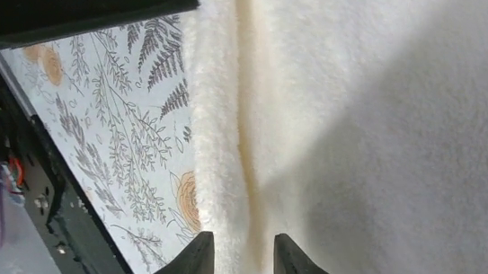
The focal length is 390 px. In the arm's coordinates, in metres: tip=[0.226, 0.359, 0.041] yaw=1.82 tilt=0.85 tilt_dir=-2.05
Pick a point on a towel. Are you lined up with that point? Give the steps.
Towel: pixel (407, 94)
Spot straight below the gripper: (291, 212)
Gap right in the picture ~ 0.044 m
Gap up in the picture ~ 0.055 m
Picture right, in the arm's axes = (cos(yaw), sin(yaw)) = (cos(1.82), sin(1.82)) = (-0.247, 0.969)
Picture up, in the arm's axes = (-sin(yaw), cos(yaw)) = (-0.969, -0.247)
Move = gap right * picture right + gap up * picture up = 0.044 * (-0.247, 0.969) + 0.055 * (-0.969, -0.247) = (-0.064, 0.029) m
Goal = tip + move = (0.226, 0.359) + (-0.064, 0.029) = (0.162, 0.388) m
Distance to move = sqrt((-0.064)**2 + 0.029**2) = 0.070 m
Lined up (within 0.02 m)? 0.070 >= 0.02, so no
